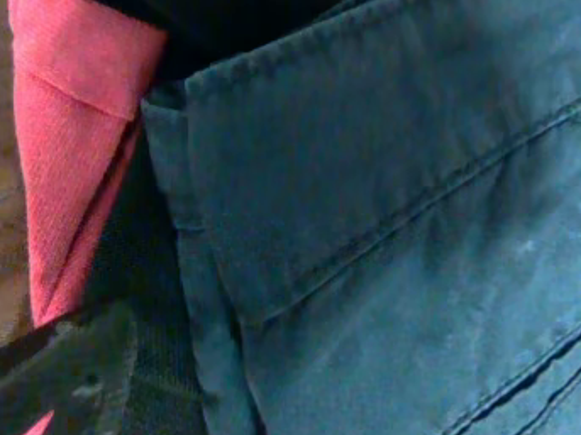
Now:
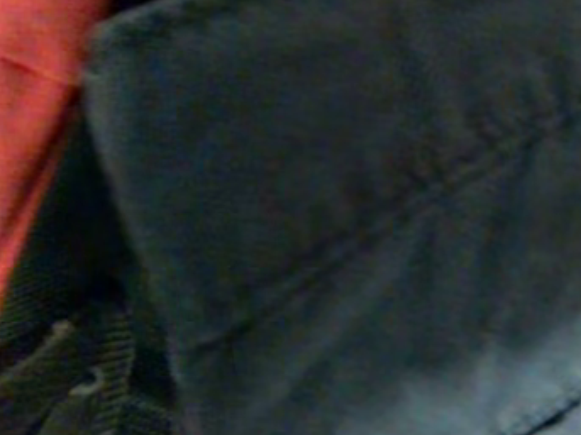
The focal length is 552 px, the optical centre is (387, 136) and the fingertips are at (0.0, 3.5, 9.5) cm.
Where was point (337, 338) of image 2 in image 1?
[365, 316]
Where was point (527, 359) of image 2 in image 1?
[508, 332]
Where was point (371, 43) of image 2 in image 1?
[390, 84]
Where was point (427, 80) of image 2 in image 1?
[430, 112]
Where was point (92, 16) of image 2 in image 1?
[149, 61]
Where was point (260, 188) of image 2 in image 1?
[310, 199]
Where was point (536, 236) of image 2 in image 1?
[512, 230]
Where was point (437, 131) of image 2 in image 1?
[437, 151]
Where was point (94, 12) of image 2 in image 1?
[151, 58]
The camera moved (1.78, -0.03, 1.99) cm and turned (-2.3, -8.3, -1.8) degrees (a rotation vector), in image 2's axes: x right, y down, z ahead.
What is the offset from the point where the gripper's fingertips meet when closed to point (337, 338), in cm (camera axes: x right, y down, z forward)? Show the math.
Match in image 1: (365, 316)
Lens distortion: small
Corrected for the turn = (365, 316) rotated by (2.3, 8.3, 1.8) degrees = (440, 293)
Disparity in x = 440 − 337 = 103 px
Pixels from centre = 440 − 387 = 53 px
Depth = (focal length × move right − pixels from centre × move ahead) ÷ disparity = (552 × 1.78 − 53 × 1.99) ÷ 103 = (982.56 − 105.47) ÷ 103 = 877.09 ÷ 103 = 8.5 cm
Right of the camera = (x − centre x) × depth ÷ focal length = (337 − 387) × 8.5 ÷ 552 = -0.8 cm
Down from the camera = (y − centre y) × depth ÷ focal length = (338 − 136) × 8.5 ÷ 552 = 3.1 cm
From the fingertips = (right, down, depth) − fingertips = (-0.8, 3.1, 8.5) − (0.0, 3.5, 9.5) = (-0.8, -0.4, -1.0) cm
Between the fingers? yes
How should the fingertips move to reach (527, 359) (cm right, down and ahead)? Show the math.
Match in image 1: (508, 332)
Lens distortion: small
Corrected for the turn = (508, 332) rotated by (2.3, 8.3, 1.8) degrees = (587, 320)
Disparity in x = 587 − 527 = 60 px
Pixels from centre = 587 − 387 = 200 px
Depth = (focal length × move right − pixels from centre × move ahead) ÷ disparity = (552 × 1.78 − 200 × 1.99) ÷ 60 = (982.56 − 398) ÷ 60 = 584.56 ÷ 60 = 9.7 cm
Right of the camera = (x − centre x) × depth ÷ focal length = (527 − 387) × 9.7 ÷ 552 = 2.5 cm
Down from the camera = (y − centre y) × depth ÷ focal length = (359 − 136) × 9.7 ÷ 552 = 3.9 cm
From the fingertips = (right, down, depth) − fingertips = (2.5, 3.9, 9.7) − (0.0, 3.5, 9.5) = (2.5, 0.4, 0.2) cm
Between the fingers? maybe
